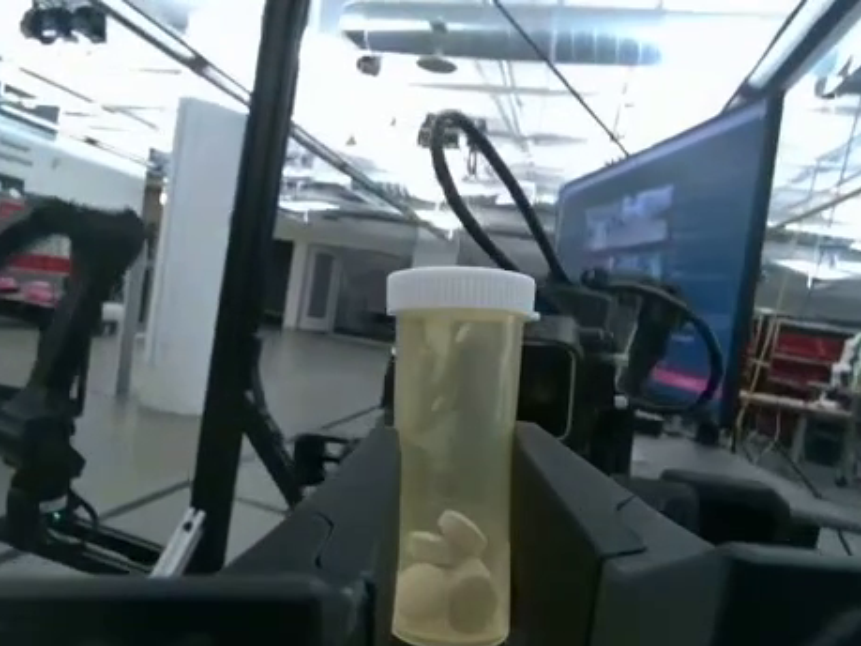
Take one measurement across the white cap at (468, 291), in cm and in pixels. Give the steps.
Real size ~ 2.4 cm
Endpoints: (387, 290), (533, 292)
Apparent size = sqrt((533 - 387)**2 + (292 - 290)**2) = 146 px
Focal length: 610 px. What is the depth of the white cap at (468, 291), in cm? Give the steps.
Depth = focal length * real size / apparent size = 610 * 2.4 / 146 = 10.0 cm
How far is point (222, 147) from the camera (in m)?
4.191
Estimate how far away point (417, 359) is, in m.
0.101
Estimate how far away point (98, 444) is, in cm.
367.8
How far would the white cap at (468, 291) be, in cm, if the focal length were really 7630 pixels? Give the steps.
Depth = focal length * real size / apparent size = 7630 * 2.4 / 146 = 125.4 cm
